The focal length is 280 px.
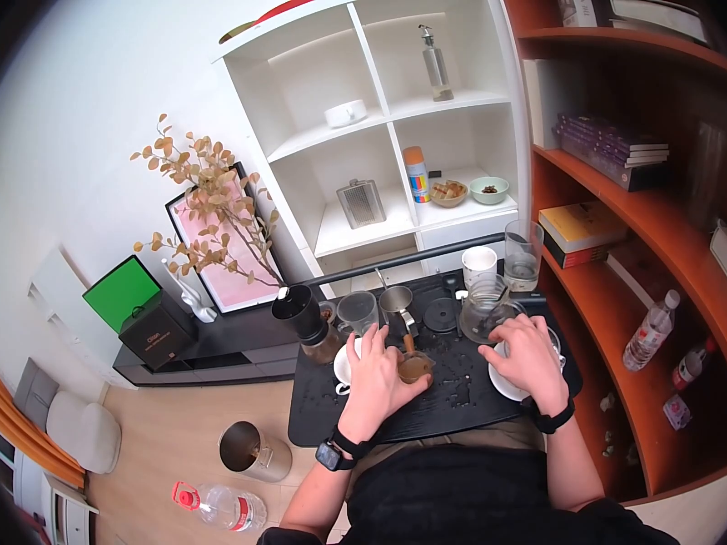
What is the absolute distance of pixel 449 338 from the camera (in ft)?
1.81

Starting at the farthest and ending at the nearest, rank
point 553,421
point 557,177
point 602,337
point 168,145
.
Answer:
point 168,145 > point 557,177 > point 602,337 > point 553,421

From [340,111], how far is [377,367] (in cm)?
61.2

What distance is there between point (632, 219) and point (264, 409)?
5.883 ft

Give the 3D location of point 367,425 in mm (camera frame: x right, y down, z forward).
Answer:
(4, 218, 357)

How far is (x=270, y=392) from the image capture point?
4.778 ft

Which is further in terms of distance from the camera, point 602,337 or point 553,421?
point 602,337

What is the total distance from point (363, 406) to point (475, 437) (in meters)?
0.26

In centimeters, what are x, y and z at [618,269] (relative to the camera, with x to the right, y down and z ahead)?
(73.0, -1.6, 55.1)

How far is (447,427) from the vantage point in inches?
16.08

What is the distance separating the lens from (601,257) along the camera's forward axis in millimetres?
617

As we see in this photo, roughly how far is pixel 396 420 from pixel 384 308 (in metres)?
0.23

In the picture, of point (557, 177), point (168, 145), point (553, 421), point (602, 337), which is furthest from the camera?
point (168, 145)

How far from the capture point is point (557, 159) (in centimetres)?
50.5

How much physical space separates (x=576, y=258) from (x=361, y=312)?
63.1cm

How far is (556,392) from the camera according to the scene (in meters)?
0.29

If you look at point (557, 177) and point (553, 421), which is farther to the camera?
point (557, 177)

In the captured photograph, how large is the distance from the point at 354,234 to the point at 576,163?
27.87 inches

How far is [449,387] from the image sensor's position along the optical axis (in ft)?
1.54

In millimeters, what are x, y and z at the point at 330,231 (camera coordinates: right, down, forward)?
(-121, -148, 1007)

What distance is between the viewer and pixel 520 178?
0.73 m

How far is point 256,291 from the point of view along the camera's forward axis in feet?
6.15
